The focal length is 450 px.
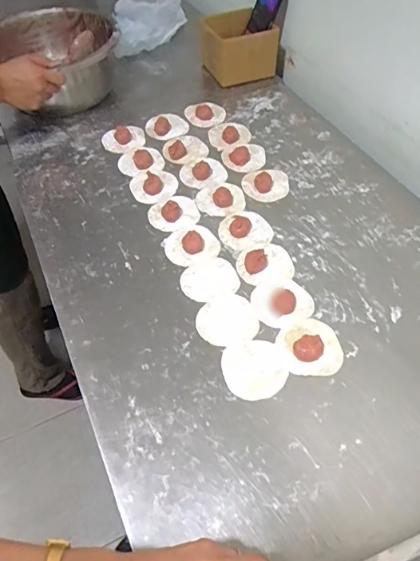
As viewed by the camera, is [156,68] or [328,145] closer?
[328,145]

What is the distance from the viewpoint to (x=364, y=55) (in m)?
0.88

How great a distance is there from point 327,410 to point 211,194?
1.338 feet

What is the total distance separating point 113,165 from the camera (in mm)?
820

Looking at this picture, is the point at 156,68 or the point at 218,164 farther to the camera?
the point at 156,68

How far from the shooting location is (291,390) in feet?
1.78

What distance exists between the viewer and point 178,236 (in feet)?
2.32

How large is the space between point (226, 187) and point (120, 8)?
61.1 centimetres

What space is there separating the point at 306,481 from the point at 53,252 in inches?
19.16

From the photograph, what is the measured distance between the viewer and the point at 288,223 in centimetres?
72.1

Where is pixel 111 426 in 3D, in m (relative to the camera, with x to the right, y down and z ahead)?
(-0.117, 0.173, 0.527)

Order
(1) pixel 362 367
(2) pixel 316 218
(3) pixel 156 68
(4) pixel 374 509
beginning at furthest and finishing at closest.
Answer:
1. (3) pixel 156 68
2. (2) pixel 316 218
3. (1) pixel 362 367
4. (4) pixel 374 509

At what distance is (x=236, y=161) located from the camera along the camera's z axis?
0.81m

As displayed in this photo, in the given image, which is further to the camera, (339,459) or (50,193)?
(50,193)

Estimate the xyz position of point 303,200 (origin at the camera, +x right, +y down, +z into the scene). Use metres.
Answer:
(0.157, -0.136, 0.752)

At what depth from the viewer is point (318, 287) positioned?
2.101ft

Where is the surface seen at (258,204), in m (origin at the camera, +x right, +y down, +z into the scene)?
(0.081, -0.126, 0.745)

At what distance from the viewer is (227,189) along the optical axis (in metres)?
0.74

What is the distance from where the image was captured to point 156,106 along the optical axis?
0.94 m

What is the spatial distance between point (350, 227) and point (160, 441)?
1.424 ft

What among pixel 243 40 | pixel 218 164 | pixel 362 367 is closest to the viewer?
pixel 362 367

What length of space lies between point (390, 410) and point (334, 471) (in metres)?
0.10

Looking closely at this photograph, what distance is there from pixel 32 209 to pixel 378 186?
0.59 meters
